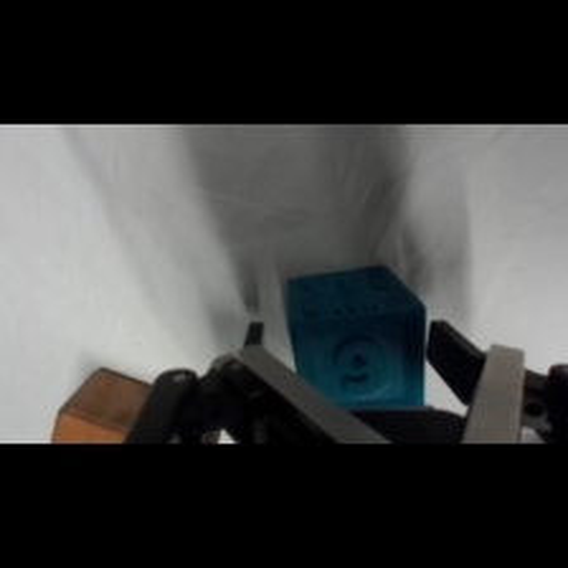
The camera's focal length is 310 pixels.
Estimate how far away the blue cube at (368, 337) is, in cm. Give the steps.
Real size ≈ 5.8 cm
Endpoints: (290, 337), (424, 337)
Apparent size = 424 − 290 = 134 px
Distance = focal length × real size / apparent size = 310 × 5.8 / 134 = 13.4 cm
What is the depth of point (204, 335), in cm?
18.5
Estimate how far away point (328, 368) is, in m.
0.137
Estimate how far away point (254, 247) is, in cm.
16.5
